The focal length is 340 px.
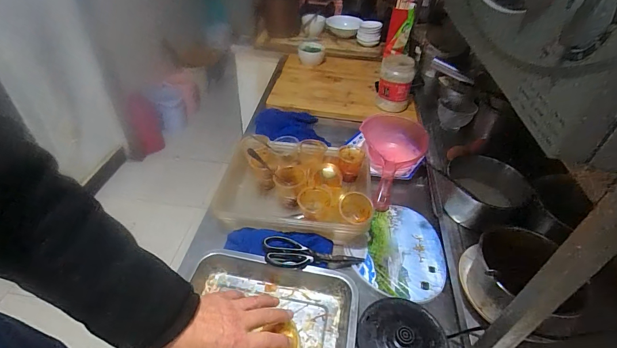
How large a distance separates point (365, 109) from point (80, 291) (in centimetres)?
87.8

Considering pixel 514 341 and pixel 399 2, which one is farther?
pixel 399 2

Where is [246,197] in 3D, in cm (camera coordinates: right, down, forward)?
(-14.4, 5.4, 77.4)

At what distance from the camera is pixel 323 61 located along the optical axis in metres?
1.33

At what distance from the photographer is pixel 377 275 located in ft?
2.12

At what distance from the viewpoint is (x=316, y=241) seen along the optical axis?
667 mm

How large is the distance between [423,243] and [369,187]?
0.596 feet

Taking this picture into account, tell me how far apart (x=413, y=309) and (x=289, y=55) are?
1.09 meters

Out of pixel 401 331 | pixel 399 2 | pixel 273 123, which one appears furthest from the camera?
pixel 399 2

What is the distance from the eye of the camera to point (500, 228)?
0.57 m

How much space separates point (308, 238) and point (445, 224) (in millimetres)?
293

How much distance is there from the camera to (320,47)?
1.30 meters

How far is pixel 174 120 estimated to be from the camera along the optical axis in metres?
2.22

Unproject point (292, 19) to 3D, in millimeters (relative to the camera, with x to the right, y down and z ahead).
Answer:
(-71, -692, 1513)

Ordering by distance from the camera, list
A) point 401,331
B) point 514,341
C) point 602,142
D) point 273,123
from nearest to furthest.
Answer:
point 602,142, point 514,341, point 401,331, point 273,123

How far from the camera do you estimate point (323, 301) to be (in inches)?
23.27

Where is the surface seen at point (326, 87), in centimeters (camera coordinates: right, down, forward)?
(6.0, -29.4, 115.1)

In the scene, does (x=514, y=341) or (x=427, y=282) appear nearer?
(x=514, y=341)

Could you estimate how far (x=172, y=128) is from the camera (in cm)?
226.2

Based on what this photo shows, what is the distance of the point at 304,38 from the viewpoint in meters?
1.50

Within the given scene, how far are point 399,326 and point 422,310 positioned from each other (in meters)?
0.06

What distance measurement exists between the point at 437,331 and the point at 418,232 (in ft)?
0.71

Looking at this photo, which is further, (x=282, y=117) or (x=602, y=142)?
(x=282, y=117)
